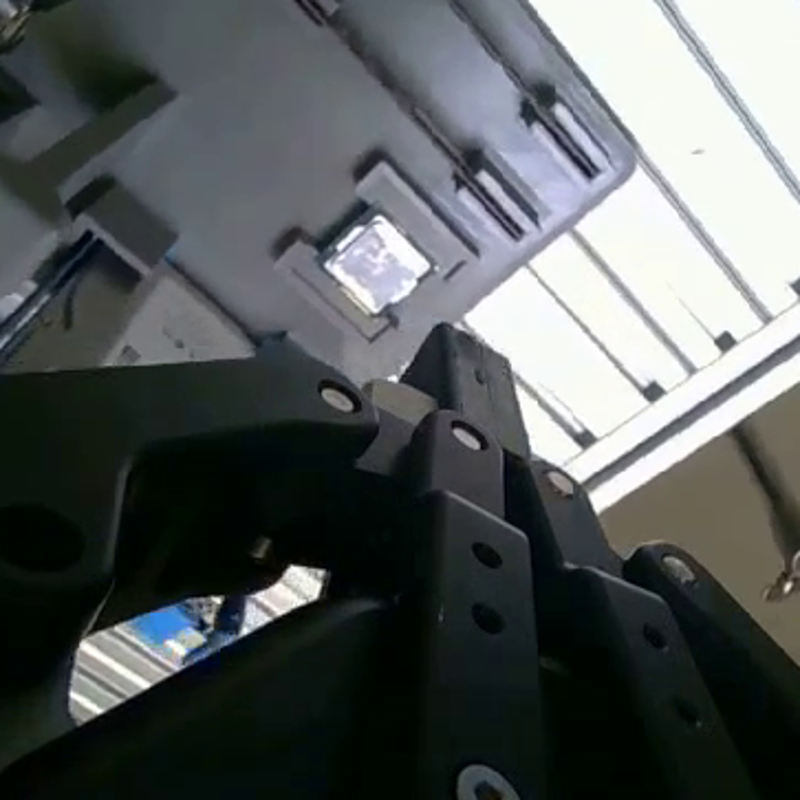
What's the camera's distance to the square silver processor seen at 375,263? The square silver processor seen at 375,263 appears at a camera distance of 14in.
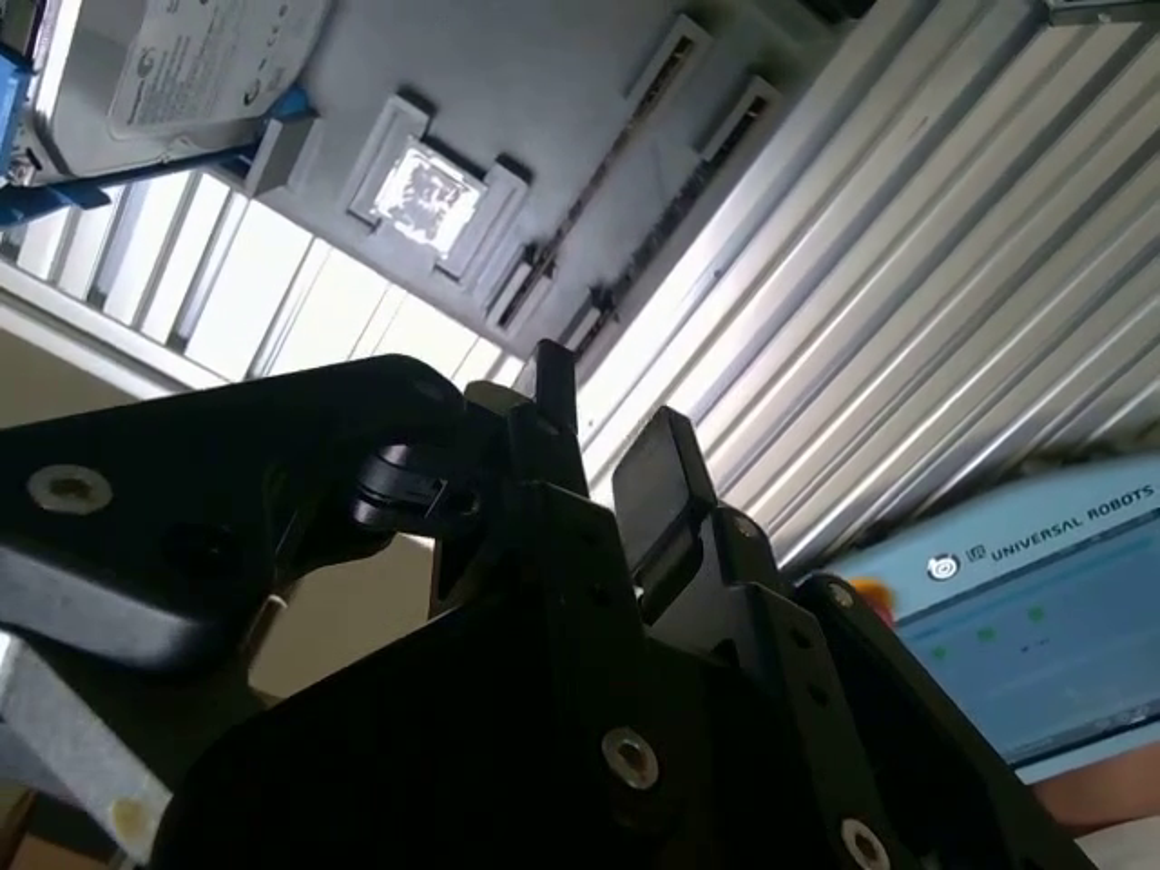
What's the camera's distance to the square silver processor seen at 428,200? The square silver processor seen at 428,200 appears at a camera distance of 12in.
